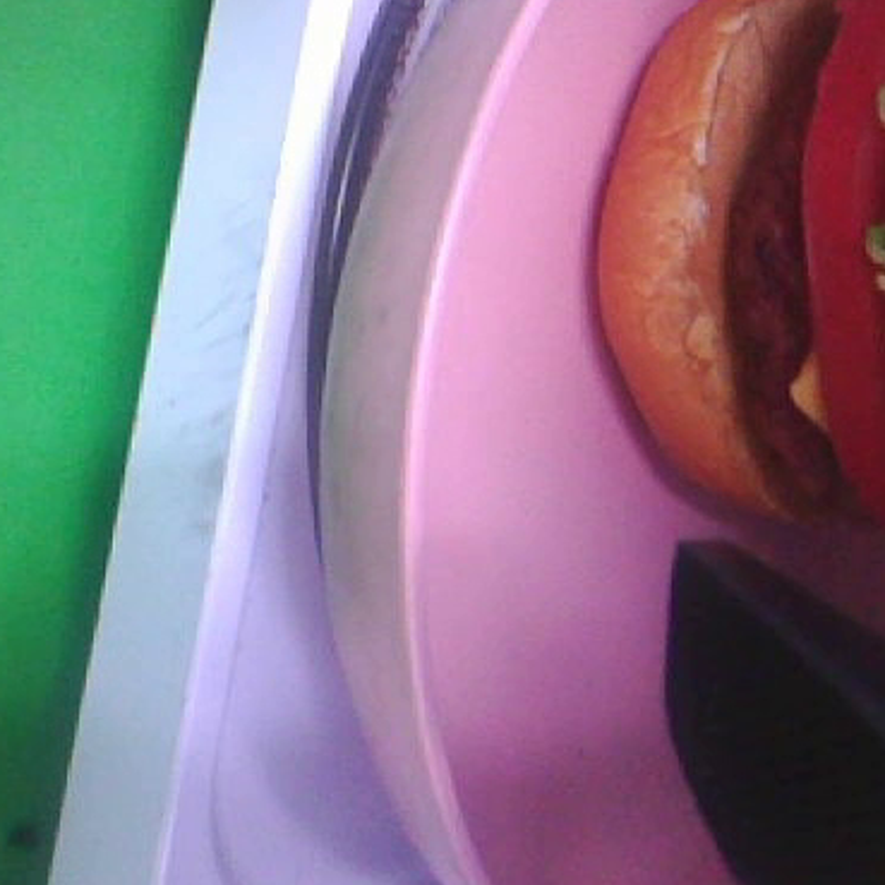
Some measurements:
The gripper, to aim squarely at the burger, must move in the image up.
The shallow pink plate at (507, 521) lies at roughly 209 mm from the camera.
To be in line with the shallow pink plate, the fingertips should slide 42 mm right.
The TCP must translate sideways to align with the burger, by 80 mm right.
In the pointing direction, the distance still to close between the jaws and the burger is 65 mm.
